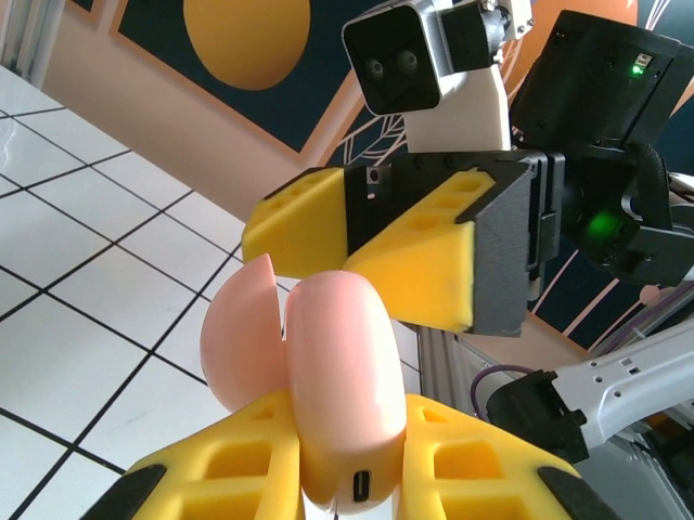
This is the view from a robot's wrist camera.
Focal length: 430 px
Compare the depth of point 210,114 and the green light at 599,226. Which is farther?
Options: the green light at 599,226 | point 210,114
point 210,114
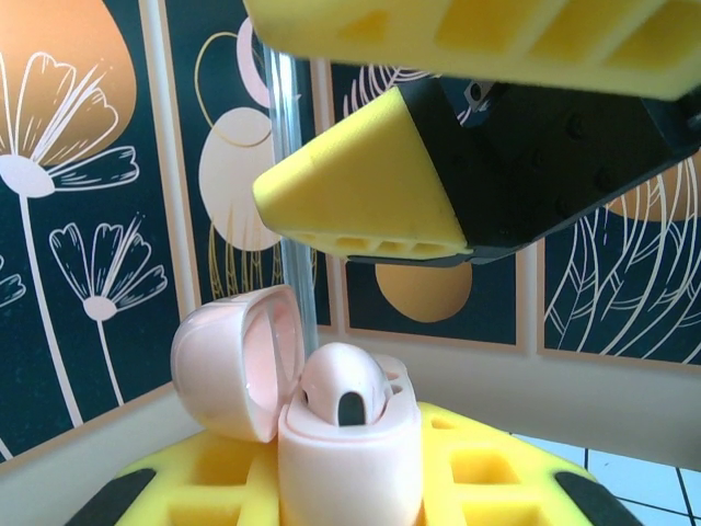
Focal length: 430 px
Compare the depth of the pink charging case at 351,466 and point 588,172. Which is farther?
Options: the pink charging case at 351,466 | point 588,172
point 588,172
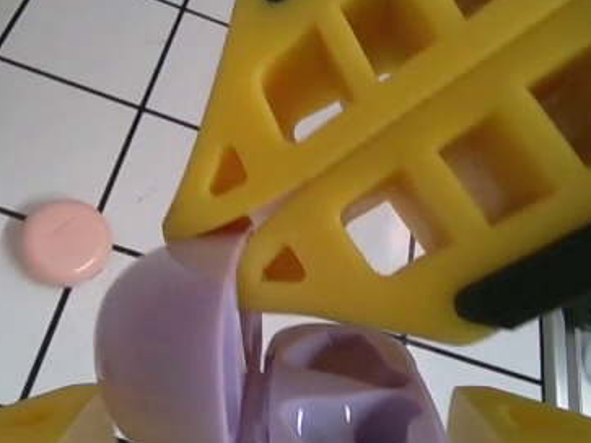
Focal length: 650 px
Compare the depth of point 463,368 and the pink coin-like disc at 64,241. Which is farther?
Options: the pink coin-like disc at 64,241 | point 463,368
point 463,368
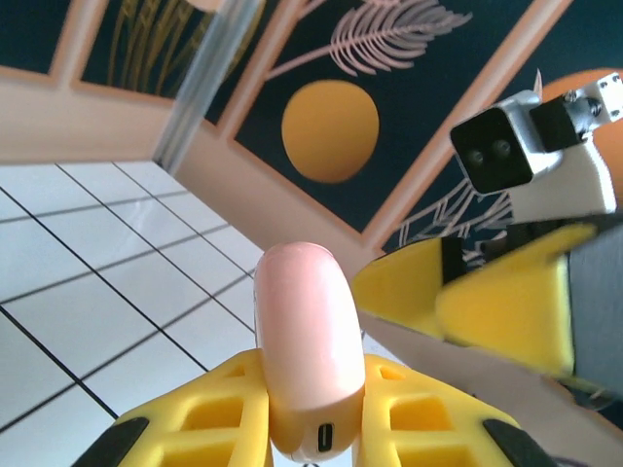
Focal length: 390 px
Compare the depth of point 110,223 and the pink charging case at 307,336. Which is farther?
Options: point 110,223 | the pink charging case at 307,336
point 110,223
